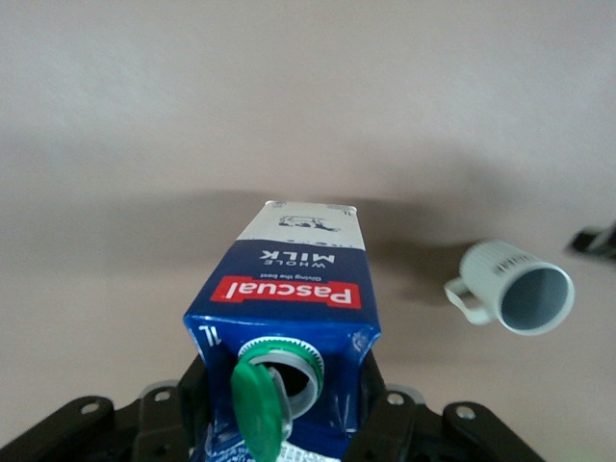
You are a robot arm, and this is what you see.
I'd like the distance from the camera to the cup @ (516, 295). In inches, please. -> Looks like 18.0 inches.
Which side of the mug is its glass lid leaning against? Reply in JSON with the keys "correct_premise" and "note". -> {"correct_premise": false, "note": "The mug has no glass lid; its top is open."}
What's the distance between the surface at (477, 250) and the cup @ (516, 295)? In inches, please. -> Best guess: 2.8 inches.
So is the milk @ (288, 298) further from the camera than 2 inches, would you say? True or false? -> True
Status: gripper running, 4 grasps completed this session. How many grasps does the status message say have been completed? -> 4 grasps
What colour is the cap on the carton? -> The cap on the carton is green.
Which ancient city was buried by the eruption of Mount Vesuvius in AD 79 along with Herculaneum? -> Pompeii was buried along with Herculaneum in AD 79.
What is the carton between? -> The carton is between the black jaws of the gripper.
